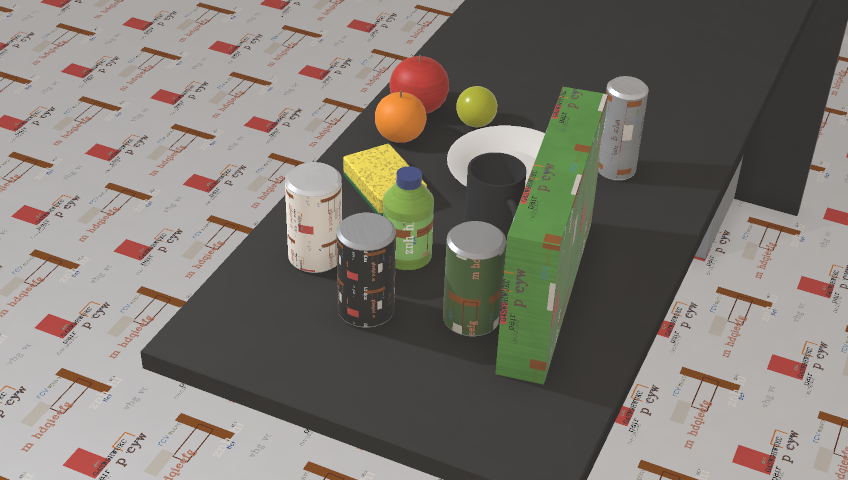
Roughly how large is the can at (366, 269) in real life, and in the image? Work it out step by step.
Real span ≈ 13.3 cm
Edges: (366, 213), (366, 327)
Apparent span = 327 - 213 = 114 px
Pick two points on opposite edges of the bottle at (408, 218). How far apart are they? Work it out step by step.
Real span ≈ 12.9 cm
Edges: (408, 166), (408, 269)
Apparent span = 269 - 166 = 103 px
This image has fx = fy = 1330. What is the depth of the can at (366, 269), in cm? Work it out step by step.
Depth = focal length × real span / apparent span = 1330 × 13.3 / 114 = 155.2 cm
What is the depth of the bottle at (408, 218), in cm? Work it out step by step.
Depth = focal length × real span / apparent span = 1330 × 12.9 / 103 = 166.6 cm
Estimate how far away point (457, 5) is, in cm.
395.9
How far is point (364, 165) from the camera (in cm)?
172.8
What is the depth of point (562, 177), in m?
1.434
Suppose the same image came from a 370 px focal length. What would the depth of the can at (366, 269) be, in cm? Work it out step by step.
Depth = focal length × real span / apparent span = 370 × 13.3 / 114 = 43.2 cm
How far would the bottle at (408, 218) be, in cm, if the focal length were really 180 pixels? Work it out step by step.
Depth = focal length × real span / apparent span = 180 × 12.9 / 103 = 22.5 cm
